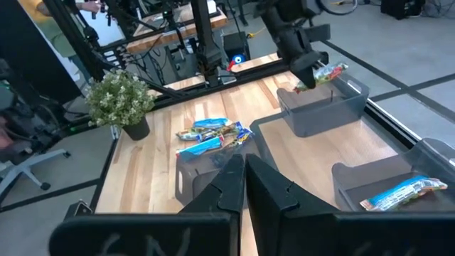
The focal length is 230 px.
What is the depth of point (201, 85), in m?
0.896
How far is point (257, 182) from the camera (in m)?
0.082
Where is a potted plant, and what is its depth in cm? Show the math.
Position in the image: (119, 100)
Edge pixels: (88, 91), (147, 111)
Apparent size = √((147 − 88)² + (111 − 91)²) = 62 px
Actual size ≈ 16.4 cm
Depth = focal length × actual size / apparent size = 230 × 16.4 / 62 = 60.8 cm
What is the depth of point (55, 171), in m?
2.095
